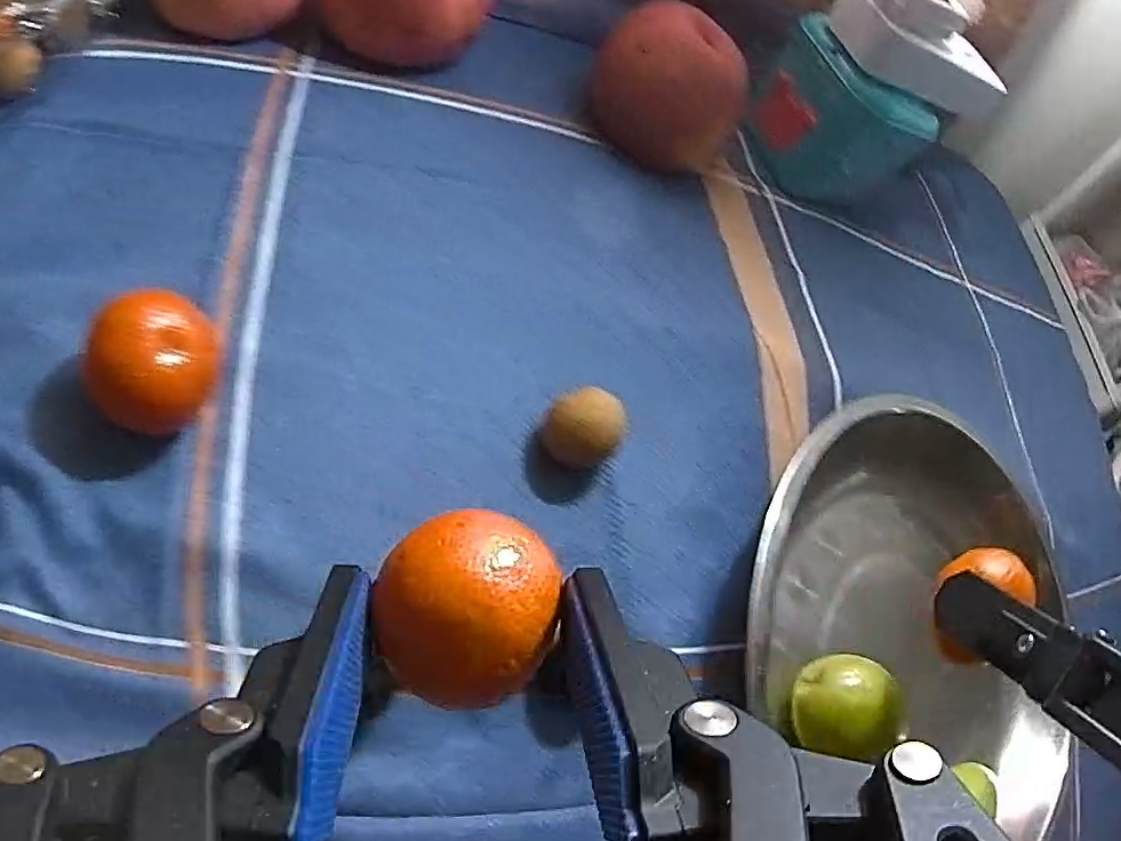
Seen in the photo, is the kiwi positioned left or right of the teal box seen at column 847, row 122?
left
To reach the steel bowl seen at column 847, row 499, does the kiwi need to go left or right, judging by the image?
right
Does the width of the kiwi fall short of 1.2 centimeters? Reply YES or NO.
NO
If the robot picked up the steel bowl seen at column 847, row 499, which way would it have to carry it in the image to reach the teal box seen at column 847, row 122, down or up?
up
